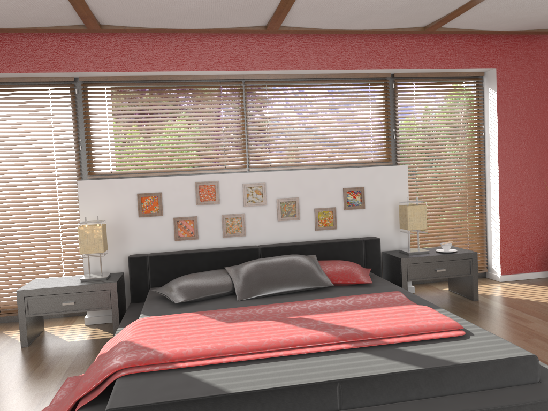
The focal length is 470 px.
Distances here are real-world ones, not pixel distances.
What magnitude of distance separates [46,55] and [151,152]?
3.75 feet

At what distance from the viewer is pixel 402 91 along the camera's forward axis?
15.2ft

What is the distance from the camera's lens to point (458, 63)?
4.54m

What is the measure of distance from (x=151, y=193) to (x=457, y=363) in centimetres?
278

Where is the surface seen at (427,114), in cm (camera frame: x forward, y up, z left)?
(477, 92, -155)

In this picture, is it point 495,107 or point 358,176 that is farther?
point 495,107

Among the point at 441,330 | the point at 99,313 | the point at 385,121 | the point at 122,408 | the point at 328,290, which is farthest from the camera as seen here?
the point at 385,121

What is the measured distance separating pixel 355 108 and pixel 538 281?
8.10ft

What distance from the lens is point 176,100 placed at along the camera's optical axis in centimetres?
426

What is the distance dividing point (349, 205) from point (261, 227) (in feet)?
2.71

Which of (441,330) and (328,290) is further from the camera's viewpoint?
(328,290)

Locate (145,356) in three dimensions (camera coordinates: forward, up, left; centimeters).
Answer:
(218, -69, 59)

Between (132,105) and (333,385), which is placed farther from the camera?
(132,105)

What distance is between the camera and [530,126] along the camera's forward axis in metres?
4.71

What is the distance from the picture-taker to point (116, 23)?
11.9 ft

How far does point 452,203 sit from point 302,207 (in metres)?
1.64

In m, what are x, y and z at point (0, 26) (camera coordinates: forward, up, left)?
(3.51, 1.32, 2.02)

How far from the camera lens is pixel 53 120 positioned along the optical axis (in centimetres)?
415

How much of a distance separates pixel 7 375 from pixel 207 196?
1.94 meters

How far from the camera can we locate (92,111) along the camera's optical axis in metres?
4.20

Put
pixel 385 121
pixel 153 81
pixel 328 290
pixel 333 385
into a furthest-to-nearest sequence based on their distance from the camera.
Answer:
pixel 385 121
pixel 153 81
pixel 328 290
pixel 333 385

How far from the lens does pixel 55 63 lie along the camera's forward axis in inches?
154

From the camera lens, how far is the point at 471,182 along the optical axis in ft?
15.9
